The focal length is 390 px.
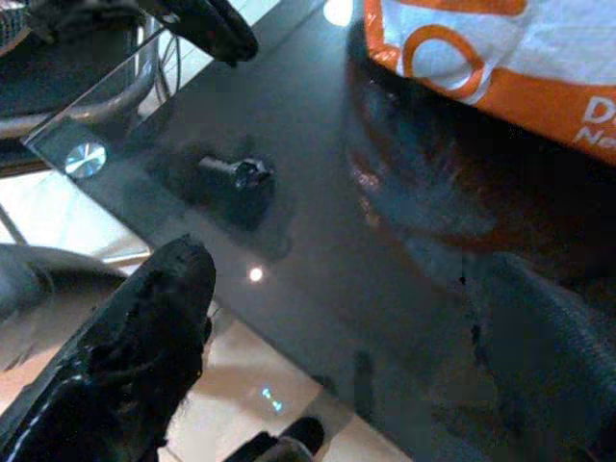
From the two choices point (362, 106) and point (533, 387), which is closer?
point (533, 387)

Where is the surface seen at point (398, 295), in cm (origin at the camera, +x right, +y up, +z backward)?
(5.7, -4.2, -23.6)

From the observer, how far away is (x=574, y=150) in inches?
10.54

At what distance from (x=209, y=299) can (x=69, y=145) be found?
0.27 meters

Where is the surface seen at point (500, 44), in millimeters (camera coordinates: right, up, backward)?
(113, 106, -222)

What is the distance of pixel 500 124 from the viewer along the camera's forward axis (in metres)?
0.28

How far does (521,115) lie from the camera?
0.819ft

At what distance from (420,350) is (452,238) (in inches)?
2.97

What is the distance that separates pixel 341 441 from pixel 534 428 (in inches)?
29.31

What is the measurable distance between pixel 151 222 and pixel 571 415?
9.94 inches

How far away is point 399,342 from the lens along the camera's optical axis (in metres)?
0.22

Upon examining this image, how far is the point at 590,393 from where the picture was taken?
0.06 metres

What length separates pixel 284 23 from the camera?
13.42 inches

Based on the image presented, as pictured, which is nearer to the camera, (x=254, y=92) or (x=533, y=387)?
(x=533, y=387)

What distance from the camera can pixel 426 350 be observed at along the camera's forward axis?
0.22 meters

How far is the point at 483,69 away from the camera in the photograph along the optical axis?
241 millimetres

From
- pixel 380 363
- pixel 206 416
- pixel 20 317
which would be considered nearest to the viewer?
pixel 380 363

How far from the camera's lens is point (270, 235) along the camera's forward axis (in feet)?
0.84

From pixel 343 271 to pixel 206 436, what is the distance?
635 mm

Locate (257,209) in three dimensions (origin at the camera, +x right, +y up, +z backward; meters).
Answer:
(-0.033, 0.012, -0.263)

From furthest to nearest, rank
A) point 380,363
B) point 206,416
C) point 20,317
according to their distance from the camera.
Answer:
point 206,416 > point 20,317 > point 380,363

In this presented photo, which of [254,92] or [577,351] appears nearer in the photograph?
[577,351]

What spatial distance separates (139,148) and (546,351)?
0.954 feet
